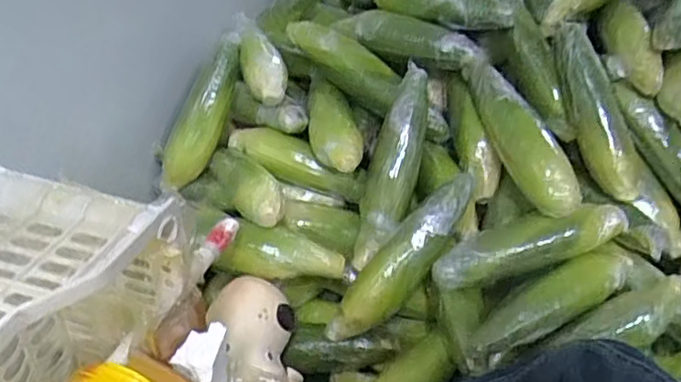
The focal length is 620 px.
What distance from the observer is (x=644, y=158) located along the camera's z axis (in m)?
0.831

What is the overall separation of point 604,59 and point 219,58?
1.770 feet

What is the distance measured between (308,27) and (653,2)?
1.897 ft

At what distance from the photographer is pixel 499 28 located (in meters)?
0.890

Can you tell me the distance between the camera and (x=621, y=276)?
75.2 centimetres

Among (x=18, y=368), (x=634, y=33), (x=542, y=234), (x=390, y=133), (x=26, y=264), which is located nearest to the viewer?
(x=26, y=264)

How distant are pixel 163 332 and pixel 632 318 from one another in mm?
525

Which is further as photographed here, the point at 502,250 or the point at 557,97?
the point at 557,97

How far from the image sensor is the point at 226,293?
0.700m

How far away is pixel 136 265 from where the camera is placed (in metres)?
0.488

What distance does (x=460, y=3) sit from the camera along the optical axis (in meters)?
0.898

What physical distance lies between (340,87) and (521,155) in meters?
0.305

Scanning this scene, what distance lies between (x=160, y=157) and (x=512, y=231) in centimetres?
53.7

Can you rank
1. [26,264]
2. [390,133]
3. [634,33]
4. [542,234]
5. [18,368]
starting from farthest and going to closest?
1. [634,33]
2. [390,133]
3. [542,234]
4. [18,368]
5. [26,264]

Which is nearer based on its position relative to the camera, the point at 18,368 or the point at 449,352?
the point at 18,368

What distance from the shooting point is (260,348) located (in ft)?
2.235

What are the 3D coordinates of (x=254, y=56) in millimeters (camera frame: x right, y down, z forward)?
(-124, -196, 898)

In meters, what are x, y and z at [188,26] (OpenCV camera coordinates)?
(-0.373, -0.402, 1.512)

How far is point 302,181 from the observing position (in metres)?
0.891

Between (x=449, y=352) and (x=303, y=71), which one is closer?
(x=449, y=352)

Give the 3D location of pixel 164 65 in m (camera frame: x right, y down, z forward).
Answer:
(-0.456, -0.326, 1.599)

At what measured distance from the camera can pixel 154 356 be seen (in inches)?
19.11

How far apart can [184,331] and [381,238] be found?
36.2 centimetres
